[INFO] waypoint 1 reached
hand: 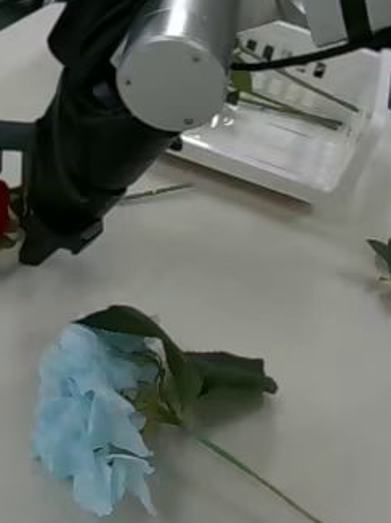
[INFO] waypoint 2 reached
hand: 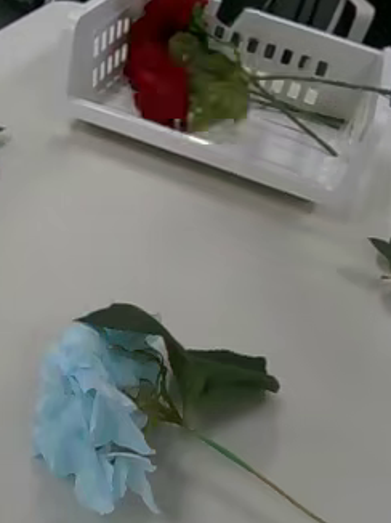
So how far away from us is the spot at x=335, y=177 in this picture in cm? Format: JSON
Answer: {"answer_cm": 76.7}
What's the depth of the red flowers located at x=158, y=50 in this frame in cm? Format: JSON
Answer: {"answer_cm": 81.1}
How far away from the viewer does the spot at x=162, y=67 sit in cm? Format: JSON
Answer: {"answer_cm": 80.1}
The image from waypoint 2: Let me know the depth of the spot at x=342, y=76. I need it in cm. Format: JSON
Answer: {"answer_cm": 88.4}
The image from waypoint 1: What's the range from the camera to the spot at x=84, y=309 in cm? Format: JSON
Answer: {"answer_cm": 53.5}
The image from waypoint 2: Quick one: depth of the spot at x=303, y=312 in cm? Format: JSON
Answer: {"answer_cm": 59.6}
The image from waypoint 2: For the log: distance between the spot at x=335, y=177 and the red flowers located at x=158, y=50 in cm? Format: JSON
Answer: {"answer_cm": 27.5}
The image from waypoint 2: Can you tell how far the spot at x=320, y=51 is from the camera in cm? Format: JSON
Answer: {"answer_cm": 87.7}
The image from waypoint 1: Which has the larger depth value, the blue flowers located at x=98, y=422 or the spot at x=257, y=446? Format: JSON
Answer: {"answer": "spot at x=257, y=446"}
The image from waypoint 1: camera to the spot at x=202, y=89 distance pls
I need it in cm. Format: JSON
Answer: {"answer_cm": 36.8}
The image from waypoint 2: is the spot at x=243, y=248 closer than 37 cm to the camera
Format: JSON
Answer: {"answer": false}
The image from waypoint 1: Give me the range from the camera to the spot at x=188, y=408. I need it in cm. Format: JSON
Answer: {"answer_cm": 44.3}
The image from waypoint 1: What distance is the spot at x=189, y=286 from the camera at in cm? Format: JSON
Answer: {"answer_cm": 58.9}
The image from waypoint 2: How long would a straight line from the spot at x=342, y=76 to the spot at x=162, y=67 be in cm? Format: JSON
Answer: {"answer_cm": 25.4}
